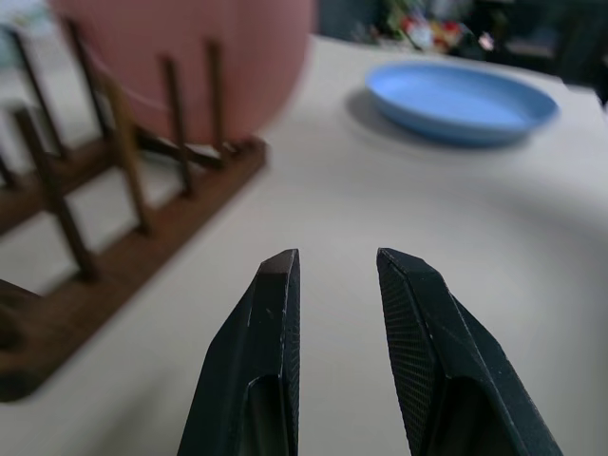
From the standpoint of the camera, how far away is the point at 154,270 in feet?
0.656

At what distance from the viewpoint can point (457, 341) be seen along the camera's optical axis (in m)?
0.064

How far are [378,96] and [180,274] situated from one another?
260mm

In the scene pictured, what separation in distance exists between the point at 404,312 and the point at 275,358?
0.096 feet

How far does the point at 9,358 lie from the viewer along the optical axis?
0.460ft

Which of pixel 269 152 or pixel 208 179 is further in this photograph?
pixel 269 152

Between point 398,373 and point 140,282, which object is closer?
point 398,373

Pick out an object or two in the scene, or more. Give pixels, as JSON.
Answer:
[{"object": "rack", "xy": [115, 189]}]

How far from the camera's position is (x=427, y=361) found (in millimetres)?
64

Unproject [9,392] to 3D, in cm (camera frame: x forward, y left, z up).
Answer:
(14.3, 11.4, -6.3)

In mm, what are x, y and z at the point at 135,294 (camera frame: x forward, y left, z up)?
(190, 86, -33)

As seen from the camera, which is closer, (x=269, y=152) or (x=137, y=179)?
(x=137, y=179)

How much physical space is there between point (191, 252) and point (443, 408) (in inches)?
7.11

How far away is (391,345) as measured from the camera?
0.087 meters

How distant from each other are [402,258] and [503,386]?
3.5cm

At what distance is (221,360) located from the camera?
0.064 metres

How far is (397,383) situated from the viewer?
0.274 feet

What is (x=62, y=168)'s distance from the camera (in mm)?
255
